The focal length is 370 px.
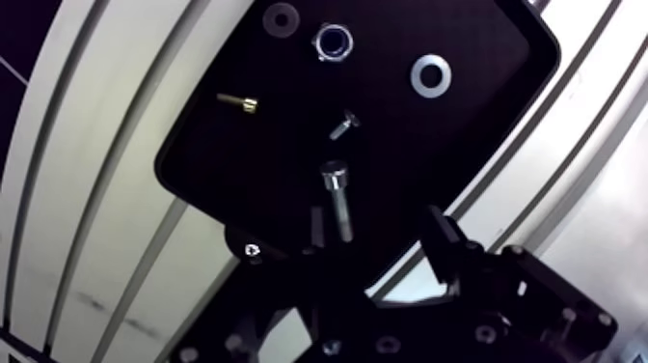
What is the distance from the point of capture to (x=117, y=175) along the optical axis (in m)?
0.20

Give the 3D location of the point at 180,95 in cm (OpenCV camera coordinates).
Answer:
(-6.9, -4.8, 18.5)

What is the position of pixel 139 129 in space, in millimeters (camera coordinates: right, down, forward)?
(-95, -31, 190)

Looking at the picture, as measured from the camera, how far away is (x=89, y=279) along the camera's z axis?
23.2 cm

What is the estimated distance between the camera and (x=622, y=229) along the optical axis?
0.793ft

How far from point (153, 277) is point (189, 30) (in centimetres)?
16.3

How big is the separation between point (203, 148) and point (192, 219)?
0.05m

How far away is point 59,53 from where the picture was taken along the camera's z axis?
0.17 m

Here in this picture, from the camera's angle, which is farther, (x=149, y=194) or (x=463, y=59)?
(x=149, y=194)

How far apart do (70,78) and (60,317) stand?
204 mm

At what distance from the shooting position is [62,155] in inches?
7.53

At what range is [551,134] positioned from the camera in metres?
0.21

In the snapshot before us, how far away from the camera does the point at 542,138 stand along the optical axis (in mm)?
212

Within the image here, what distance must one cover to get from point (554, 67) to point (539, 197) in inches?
4.06

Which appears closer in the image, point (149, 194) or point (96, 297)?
point (149, 194)

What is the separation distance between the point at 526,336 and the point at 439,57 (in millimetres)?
144

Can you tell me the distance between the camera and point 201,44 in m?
0.17

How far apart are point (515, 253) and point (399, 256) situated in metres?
0.10

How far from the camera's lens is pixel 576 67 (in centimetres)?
19.3

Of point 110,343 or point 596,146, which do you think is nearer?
point 596,146

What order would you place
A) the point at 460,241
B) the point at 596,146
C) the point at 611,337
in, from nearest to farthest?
the point at 611,337 < the point at 460,241 < the point at 596,146

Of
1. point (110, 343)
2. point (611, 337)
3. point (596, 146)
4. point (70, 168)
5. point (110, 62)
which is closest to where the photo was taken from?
point (611, 337)

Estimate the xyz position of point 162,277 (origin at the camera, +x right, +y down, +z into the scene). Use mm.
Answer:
(-101, 63, 235)
